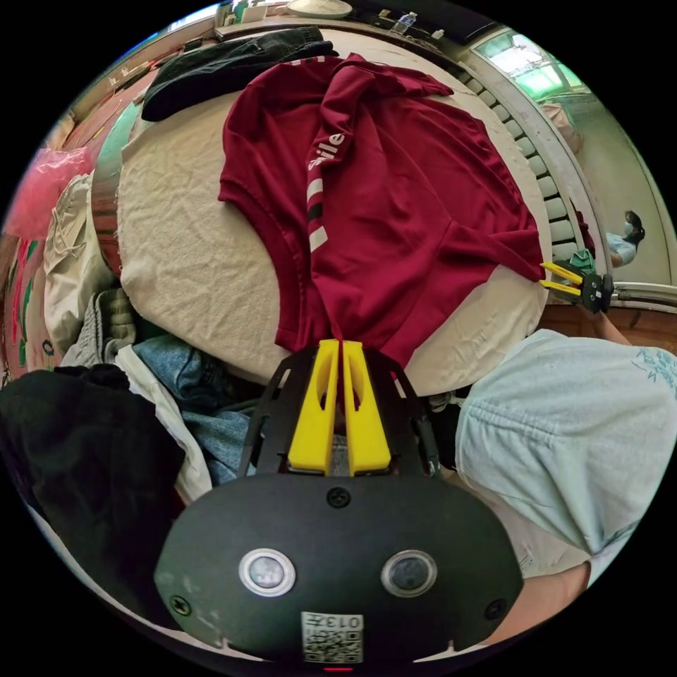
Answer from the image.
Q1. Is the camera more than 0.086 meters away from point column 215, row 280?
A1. Yes.

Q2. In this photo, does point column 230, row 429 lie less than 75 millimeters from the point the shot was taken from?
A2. No.

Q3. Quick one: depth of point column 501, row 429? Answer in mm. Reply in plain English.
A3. From where the picture was taken, point column 501, row 429 is about 232 millimeters away.

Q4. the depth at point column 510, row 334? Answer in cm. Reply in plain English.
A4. The distance from the camera to point column 510, row 334 is 33.1 centimeters.

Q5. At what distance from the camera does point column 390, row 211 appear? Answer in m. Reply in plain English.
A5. The range from the camera to point column 390, row 211 is 0.213 meters.

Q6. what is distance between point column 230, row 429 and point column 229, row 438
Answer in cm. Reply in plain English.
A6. The straight-line distance between point column 230, row 429 and point column 229, row 438 is 1.3 centimeters.

